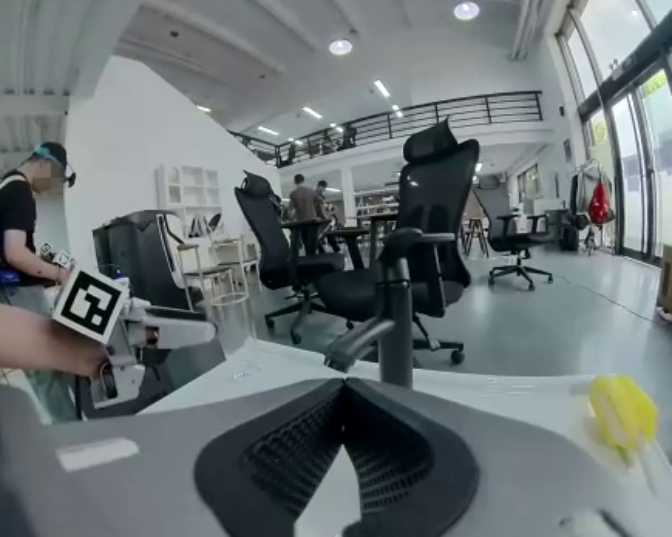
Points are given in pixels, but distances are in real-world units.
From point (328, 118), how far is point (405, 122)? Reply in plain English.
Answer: approx 7.2 feet
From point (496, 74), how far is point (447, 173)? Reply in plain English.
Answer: approx 19.1 feet
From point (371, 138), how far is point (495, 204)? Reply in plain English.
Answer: approx 15.5 feet
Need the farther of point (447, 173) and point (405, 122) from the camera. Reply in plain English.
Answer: Point (405, 122) sits farther back.
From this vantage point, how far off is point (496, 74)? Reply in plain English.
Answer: 12.0 feet or so.
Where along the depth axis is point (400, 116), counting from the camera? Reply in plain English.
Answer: I'd say 16.7 feet.
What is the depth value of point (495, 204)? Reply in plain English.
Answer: About 6.6 feet from the camera.
